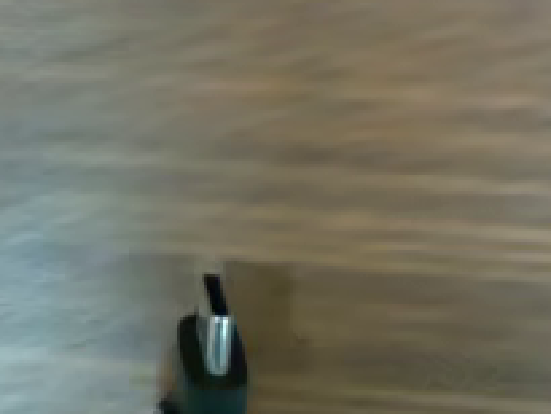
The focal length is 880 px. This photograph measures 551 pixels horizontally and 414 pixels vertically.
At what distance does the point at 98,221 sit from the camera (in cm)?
9.2

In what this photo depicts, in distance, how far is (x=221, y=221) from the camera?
0.300ft

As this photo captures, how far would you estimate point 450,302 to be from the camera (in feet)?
0.309

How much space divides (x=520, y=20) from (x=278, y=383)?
0.046 m

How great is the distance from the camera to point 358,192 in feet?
0.293

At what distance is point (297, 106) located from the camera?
3.38 inches

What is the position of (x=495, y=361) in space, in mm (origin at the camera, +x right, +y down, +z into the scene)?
(23, 16, 97)

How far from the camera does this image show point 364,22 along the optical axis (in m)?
0.082

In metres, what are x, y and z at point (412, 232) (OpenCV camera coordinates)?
(0.014, 0.002, 0.091)

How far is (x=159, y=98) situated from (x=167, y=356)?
3.0cm

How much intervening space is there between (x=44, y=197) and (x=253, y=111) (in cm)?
2.4

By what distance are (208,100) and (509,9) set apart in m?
0.030

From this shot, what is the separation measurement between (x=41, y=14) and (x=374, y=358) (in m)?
0.051

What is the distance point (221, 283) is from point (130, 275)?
0.40 inches

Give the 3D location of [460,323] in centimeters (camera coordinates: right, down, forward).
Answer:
(1.9, 1.2, 9.5)

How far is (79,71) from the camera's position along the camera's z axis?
0.085 m

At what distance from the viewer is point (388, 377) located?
0.098 metres

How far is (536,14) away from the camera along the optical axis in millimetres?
81
